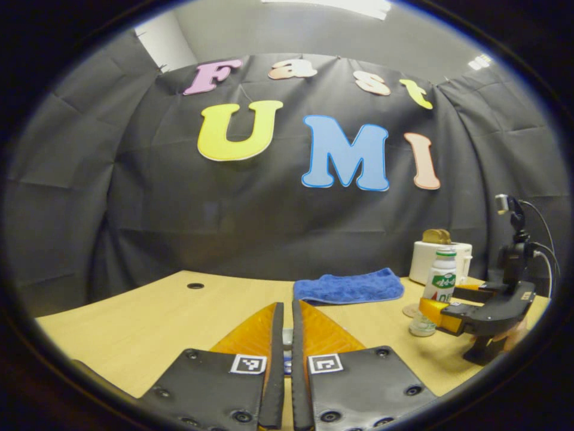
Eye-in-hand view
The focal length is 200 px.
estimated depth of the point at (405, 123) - 69.9 centimeters
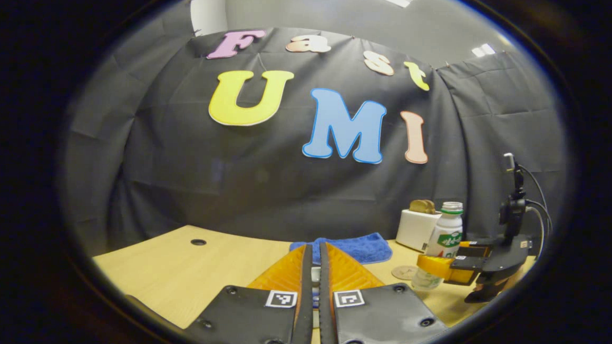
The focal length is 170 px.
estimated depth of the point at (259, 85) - 62.8 centimeters
